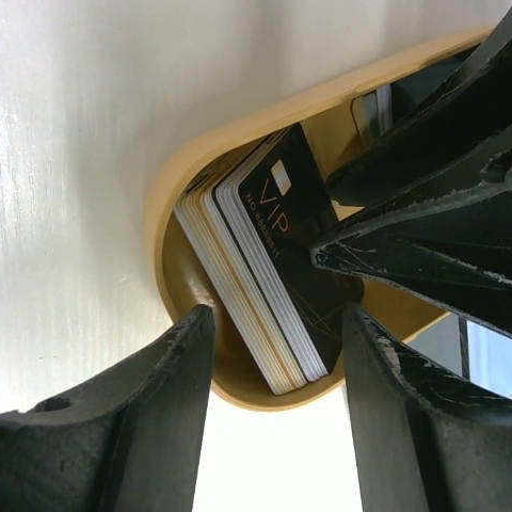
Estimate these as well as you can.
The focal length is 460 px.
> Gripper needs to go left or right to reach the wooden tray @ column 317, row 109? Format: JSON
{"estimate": "right"}
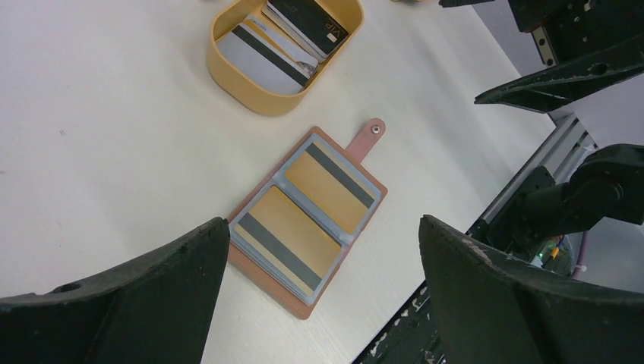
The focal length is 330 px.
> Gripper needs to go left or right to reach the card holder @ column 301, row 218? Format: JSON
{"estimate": "left"}
